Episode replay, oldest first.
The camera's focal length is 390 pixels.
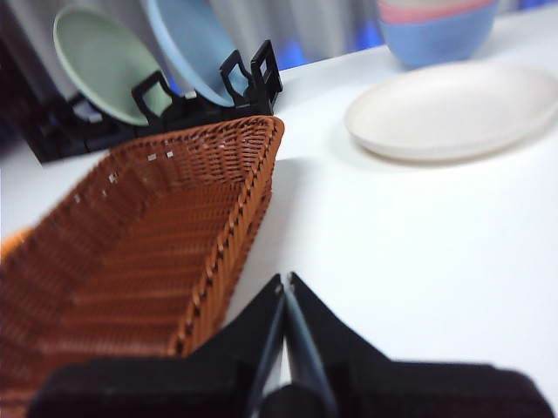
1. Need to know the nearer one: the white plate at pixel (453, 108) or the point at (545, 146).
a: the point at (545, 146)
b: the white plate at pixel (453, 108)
a: the point at (545, 146)
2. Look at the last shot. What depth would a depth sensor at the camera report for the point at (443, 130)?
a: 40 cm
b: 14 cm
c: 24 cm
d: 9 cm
a: 40 cm
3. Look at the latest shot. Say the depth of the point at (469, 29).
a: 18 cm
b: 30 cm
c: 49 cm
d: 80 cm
c: 49 cm
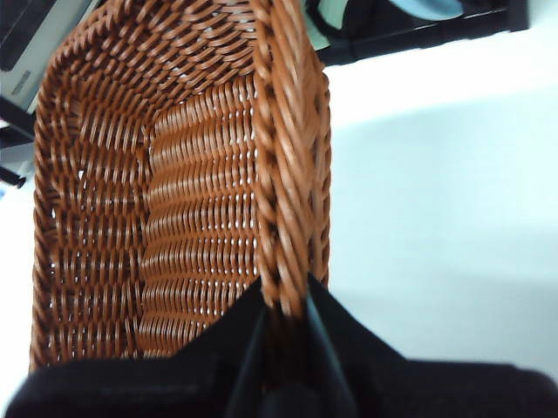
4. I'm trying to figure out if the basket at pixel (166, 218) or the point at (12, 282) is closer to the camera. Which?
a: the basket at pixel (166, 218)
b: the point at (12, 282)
a: the basket at pixel (166, 218)
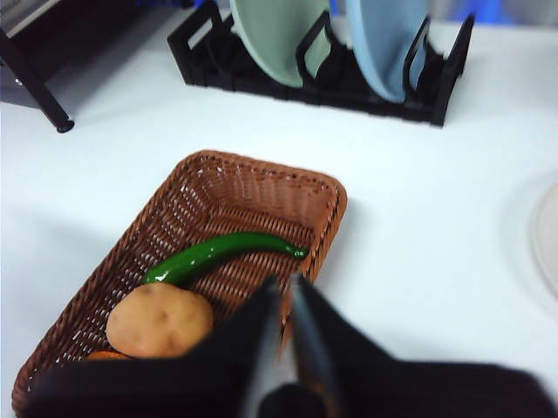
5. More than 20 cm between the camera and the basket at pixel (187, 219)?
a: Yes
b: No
a: Yes
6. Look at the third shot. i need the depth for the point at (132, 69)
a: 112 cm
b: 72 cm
b: 72 cm
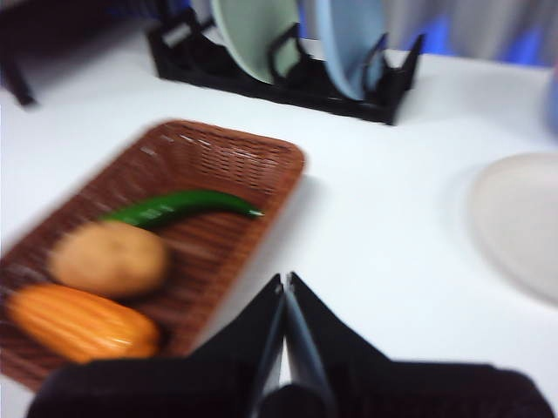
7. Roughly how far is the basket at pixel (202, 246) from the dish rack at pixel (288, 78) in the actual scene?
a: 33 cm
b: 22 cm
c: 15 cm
a: 33 cm
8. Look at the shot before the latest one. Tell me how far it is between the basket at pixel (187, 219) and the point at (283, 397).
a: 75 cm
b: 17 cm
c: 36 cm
c: 36 cm
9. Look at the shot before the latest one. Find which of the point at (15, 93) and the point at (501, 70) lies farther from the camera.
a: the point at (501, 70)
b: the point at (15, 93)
b: the point at (15, 93)
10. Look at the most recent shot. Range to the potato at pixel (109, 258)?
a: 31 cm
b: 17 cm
a: 31 cm
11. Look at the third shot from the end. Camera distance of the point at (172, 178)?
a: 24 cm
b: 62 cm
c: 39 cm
a: 24 cm
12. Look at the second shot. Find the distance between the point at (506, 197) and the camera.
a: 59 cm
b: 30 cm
b: 30 cm
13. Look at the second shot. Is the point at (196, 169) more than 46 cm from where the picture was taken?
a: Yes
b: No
b: No
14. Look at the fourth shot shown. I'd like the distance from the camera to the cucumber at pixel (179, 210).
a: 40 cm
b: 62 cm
a: 40 cm
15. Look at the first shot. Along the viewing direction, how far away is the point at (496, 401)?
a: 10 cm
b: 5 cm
b: 5 cm
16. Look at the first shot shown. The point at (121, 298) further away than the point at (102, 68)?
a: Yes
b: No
b: No
